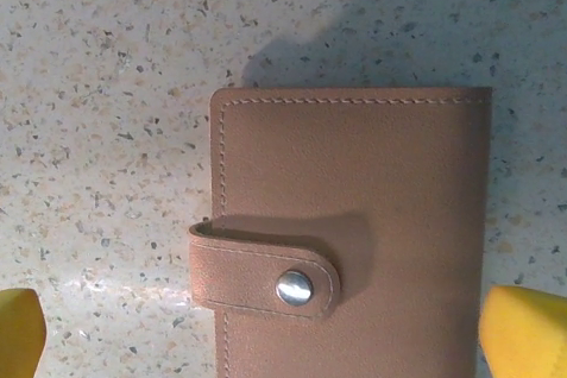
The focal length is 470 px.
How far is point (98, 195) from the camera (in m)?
0.159
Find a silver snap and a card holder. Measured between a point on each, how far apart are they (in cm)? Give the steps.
Silver snap: pixel (293, 288), depth ≈ 12.2 cm
Card holder: pixel (335, 259), depth ≈ 12.3 cm
Offset in the image plane ≈ 1.4 cm
Depth offset = 12.3 - 12.2 = 0.1 cm
Total distance = √(offset in the image plane² + depth offset²) = √(1.4² + 0.1²) = 1.4 cm
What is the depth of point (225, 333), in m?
0.138
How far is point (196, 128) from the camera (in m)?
0.149
